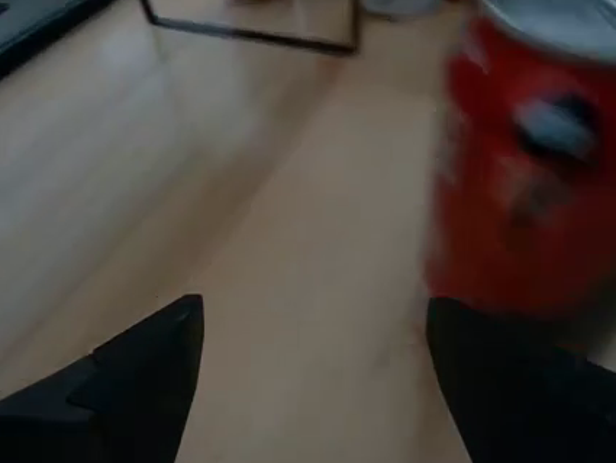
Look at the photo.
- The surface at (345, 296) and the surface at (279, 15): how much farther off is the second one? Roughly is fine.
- 185 mm
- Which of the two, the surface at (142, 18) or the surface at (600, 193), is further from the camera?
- The surface at (142, 18)
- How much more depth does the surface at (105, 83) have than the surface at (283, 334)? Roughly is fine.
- 156 mm
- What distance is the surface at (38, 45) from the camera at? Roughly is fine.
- 398 mm
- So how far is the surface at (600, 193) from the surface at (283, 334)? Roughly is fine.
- 120 mm
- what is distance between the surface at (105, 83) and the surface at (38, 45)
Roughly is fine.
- 113 mm
